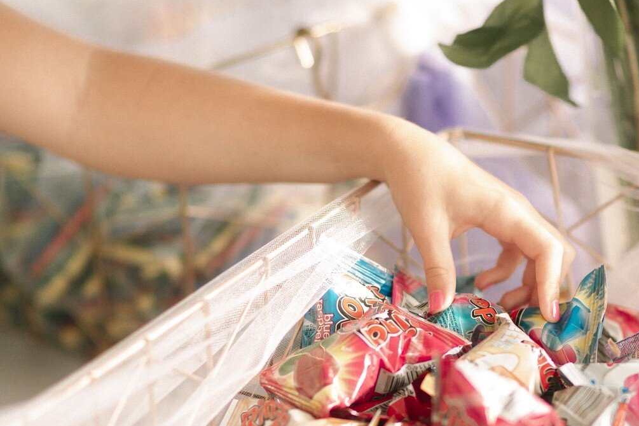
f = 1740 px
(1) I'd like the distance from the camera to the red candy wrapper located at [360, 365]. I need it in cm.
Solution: 80.3 cm.
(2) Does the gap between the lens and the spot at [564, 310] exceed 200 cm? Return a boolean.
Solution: false
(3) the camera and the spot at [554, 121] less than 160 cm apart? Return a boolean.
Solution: true
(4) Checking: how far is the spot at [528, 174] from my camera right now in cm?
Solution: 105.1 cm from the camera.
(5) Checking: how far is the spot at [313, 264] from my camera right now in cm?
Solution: Somewhere near 87.3 cm.
